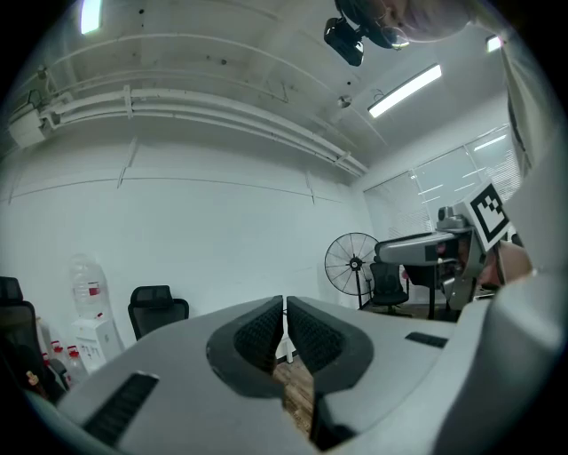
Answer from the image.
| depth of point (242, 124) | 132.3 cm |
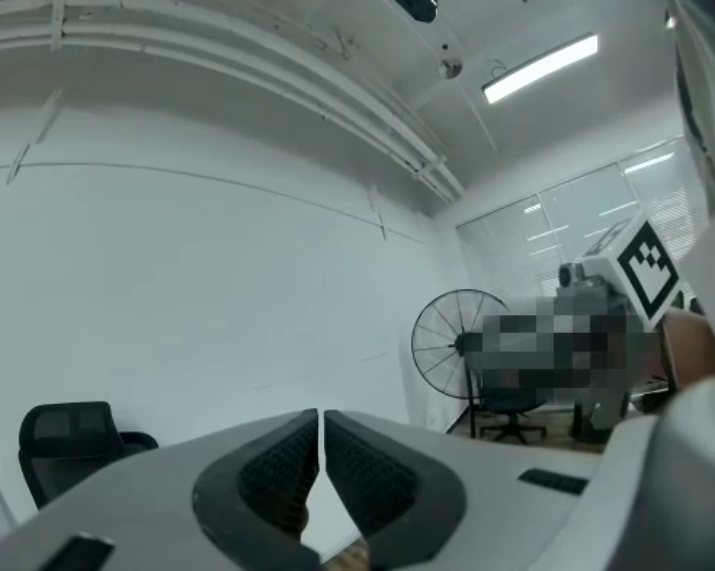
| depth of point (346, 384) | 122.7 cm |
